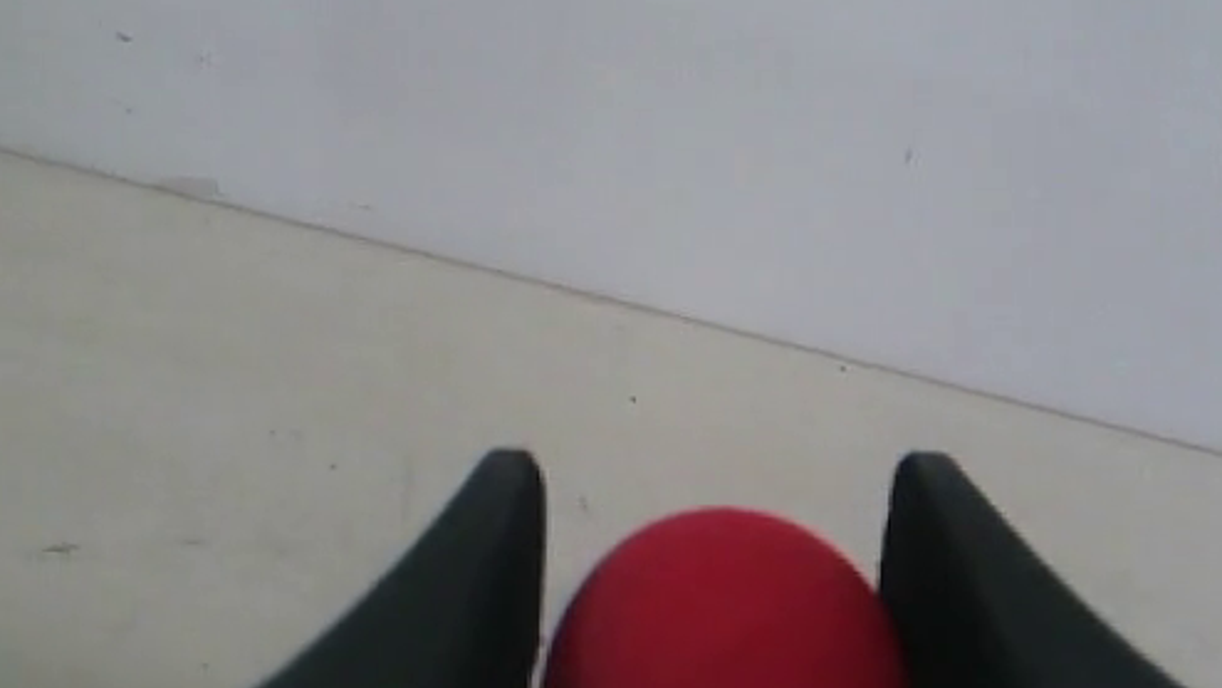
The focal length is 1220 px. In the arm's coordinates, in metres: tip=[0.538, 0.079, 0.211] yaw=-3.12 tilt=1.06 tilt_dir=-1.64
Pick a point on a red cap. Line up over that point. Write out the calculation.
Red cap: pixel (723, 676)
Where the gripper would land: (726, 544)
Offset right in the picture ≈ -0.002 m
Offset up in the picture ≈ -0.018 m
Picture right, in the arm's axes = (cos(yaw), sin(yaw)) = (cos(-3.12), sin(-3.12)) = (-1.000, -0.022)
Picture up, in the arm's axes = (-sin(yaw), cos(yaw)) = (0.022, -1.000)
Move = offset right * picture right + offset up * picture up = -0.002 * (-1.000, -0.022) + (-0.018) * (0.022, -1.000) = (0.002, 0.018) m
Target = tip + move = (0.538, 0.079) + (0.002, 0.018) = (0.540, 0.097) m
Distance to move = sqrt(0.002^2 + 0.018^2) = 0.018 m
Already lined up (within 0.02 m)? 0.018 < 0.02, so yes
